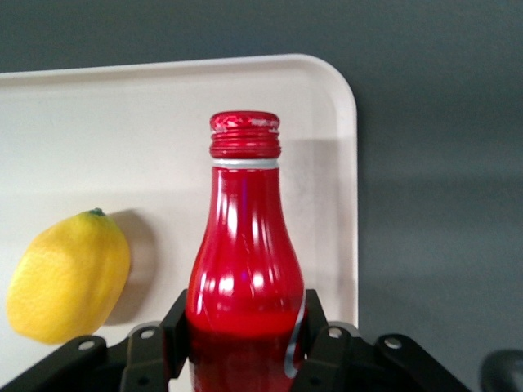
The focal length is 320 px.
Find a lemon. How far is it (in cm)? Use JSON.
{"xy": [69, 277], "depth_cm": 15.7}
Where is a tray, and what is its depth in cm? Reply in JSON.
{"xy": [335, 123], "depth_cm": 18.9}
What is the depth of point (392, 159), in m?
0.190
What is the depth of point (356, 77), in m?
0.187
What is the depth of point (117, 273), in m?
0.177
